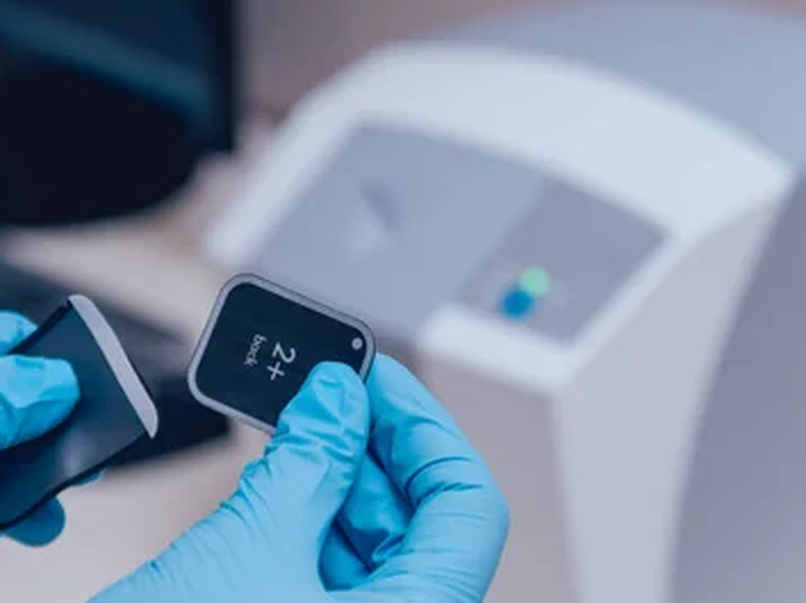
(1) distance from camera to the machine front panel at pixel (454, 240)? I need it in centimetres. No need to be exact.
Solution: 97cm.
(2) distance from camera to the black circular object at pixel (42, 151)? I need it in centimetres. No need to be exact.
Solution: 148cm.
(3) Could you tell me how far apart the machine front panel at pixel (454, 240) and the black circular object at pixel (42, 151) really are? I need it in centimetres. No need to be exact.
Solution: 56cm.
